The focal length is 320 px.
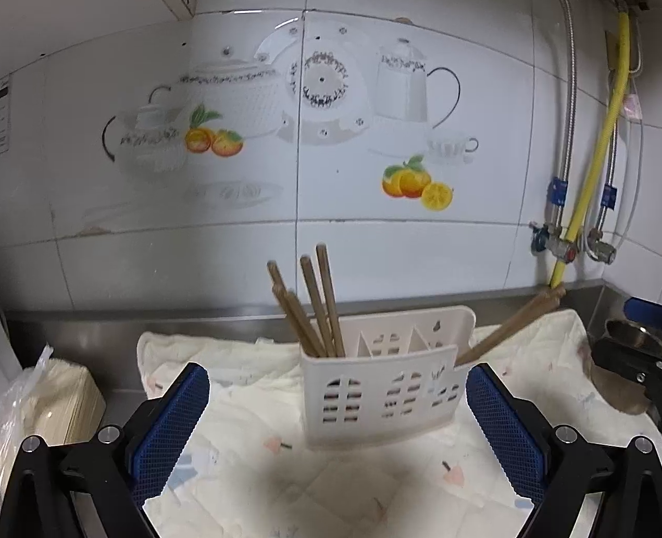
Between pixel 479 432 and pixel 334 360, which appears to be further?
pixel 479 432

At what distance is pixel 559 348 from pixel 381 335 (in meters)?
0.394

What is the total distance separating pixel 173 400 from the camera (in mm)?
83

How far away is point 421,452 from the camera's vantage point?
31.7cm

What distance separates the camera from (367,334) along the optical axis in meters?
0.336

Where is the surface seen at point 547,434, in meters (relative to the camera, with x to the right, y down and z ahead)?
(0.058, 0.044, 0.063)

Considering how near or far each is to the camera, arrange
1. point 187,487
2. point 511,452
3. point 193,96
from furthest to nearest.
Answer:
point 193,96 > point 187,487 > point 511,452

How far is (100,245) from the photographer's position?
325 mm

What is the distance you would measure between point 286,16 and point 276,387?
0.441m

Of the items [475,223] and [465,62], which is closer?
[465,62]

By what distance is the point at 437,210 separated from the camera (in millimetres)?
392

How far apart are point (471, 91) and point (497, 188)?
13.9cm

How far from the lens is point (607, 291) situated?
1.608 feet

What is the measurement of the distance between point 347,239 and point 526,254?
30.3cm

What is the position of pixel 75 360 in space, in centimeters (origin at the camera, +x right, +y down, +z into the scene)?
(-37.4, 13.0, 34.3)

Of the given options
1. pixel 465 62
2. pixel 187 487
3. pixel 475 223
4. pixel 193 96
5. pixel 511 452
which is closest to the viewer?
pixel 511 452

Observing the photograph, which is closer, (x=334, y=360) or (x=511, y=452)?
(x=511, y=452)

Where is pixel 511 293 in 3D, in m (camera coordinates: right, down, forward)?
(0.287, 0.039, 0.454)

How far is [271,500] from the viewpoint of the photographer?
254 mm

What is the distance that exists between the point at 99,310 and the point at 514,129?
0.624 metres

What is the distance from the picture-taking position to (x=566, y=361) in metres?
0.447

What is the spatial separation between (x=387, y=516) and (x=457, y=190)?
1.275 feet

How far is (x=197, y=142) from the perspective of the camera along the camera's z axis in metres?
0.307
